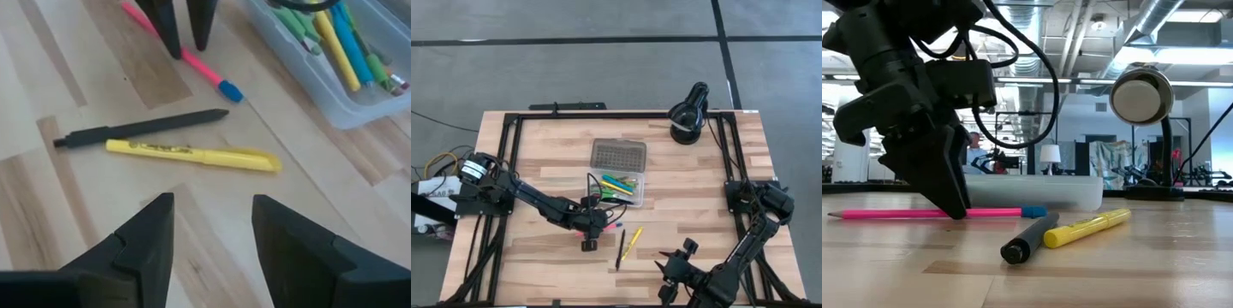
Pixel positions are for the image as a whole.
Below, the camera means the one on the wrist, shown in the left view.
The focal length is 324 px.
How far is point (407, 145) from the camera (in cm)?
29.7
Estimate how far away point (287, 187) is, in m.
0.254
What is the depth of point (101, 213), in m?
0.223
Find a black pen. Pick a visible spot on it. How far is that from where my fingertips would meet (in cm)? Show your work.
Where the fingertips would meet: pixel (216, 205), depth ~ 10.9 cm
Black pen: pixel (138, 128), depth ~ 25.9 cm
Forward = object depth - fingertip depth = 25.9 - 10.9 = 15.0 cm
Right of the fingertips ~ -4.7 cm
Down from the fingertips ~ -3.7 cm
Straight-line distance = sqrt(forward**2 + right**2 + down**2) = sqrt(15.0**2 + (-4.7)**2 + (-3.7)**2) = 16.1 cm
